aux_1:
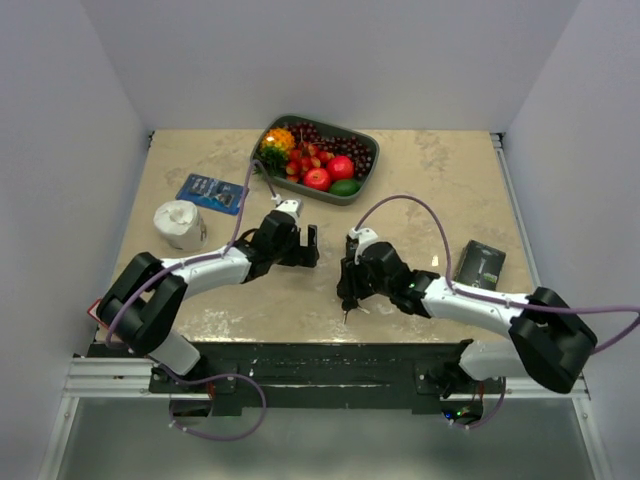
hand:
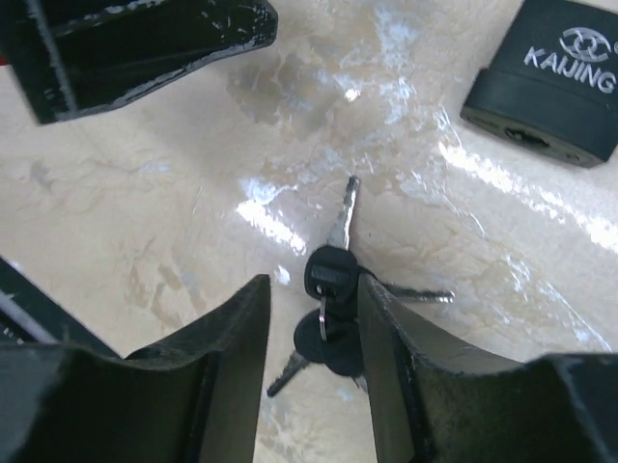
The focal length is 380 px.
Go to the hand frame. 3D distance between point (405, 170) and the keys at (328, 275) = 0.063 m
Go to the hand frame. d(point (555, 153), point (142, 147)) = 0.215 m
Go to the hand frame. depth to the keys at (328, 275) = 0.187 m
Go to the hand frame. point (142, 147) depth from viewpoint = 0.225 m
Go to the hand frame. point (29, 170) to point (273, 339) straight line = 0.204 m
